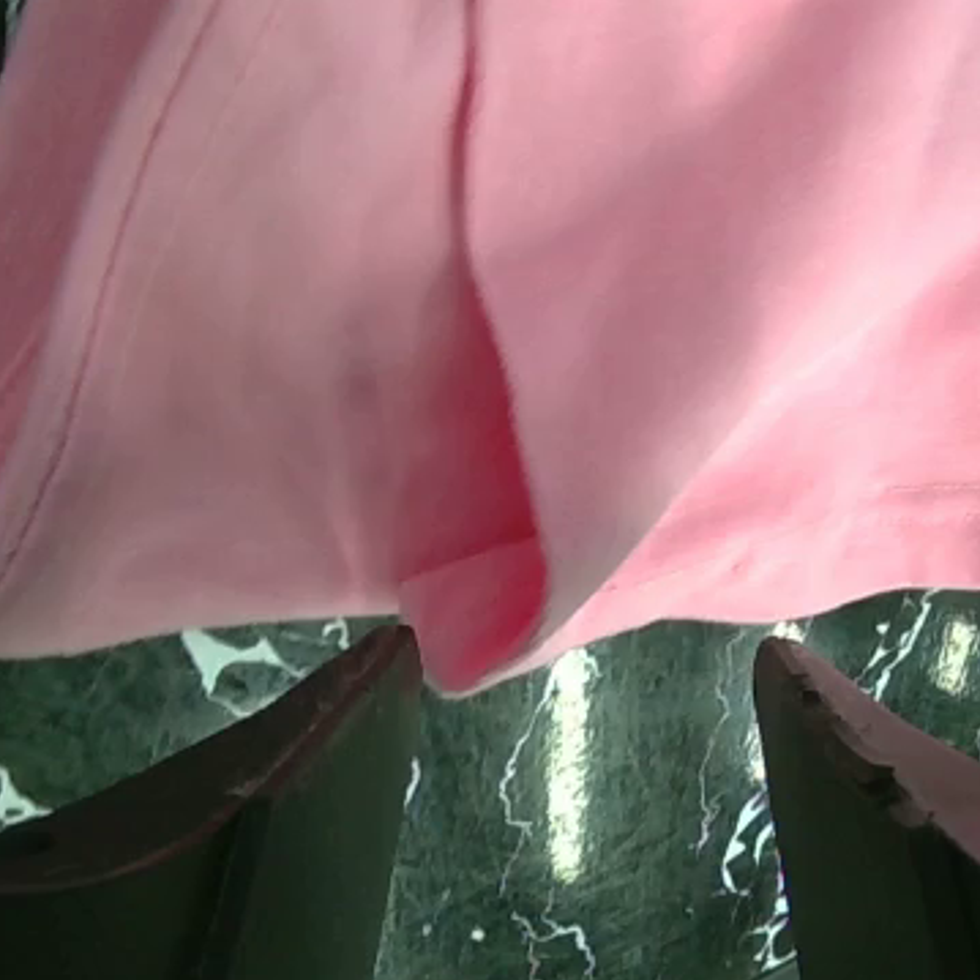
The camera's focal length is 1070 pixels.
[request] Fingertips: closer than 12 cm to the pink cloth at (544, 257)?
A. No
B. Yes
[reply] B. Yes
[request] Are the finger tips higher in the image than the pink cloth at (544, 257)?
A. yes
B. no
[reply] B. no
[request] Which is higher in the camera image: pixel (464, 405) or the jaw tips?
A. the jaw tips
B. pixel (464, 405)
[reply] B. pixel (464, 405)
